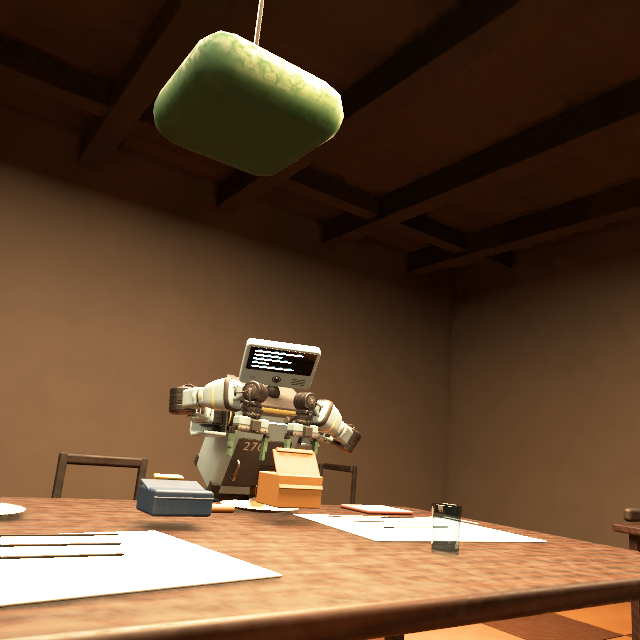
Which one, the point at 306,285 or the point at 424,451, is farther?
the point at 424,451

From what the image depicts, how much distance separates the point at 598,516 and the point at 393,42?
4244 mm

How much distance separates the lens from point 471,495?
612.0 cm

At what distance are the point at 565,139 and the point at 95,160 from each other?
11.336ft

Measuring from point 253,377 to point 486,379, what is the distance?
441.3 cm

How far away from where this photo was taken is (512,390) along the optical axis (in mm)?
5963

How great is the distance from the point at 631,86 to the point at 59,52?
3.526 m

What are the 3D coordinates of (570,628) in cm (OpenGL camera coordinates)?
(162.3, -199.9, -368.6)

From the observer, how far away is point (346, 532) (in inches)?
60.79

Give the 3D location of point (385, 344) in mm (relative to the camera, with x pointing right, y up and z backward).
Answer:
(711, -266, -6179)

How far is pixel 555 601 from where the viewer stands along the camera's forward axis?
1.070 metres

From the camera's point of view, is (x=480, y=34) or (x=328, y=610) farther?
(x=480, y=34)

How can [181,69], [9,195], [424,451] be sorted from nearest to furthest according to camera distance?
1. [181,69]
2. [9,195]
3. [424,451]

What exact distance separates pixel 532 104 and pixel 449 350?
3525 mm

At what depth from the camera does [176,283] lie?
487.9 cm

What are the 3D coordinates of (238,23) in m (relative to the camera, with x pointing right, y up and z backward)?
(-0.463, 1.683, -3.230)

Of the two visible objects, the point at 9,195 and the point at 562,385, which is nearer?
the point at 9,195

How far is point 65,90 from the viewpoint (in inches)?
144.94

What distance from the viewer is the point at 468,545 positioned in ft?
4.948

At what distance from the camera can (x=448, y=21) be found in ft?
9.771

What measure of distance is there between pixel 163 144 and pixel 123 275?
1119mm

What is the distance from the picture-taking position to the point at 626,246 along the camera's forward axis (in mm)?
5267

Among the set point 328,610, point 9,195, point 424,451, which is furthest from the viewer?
point 424,451
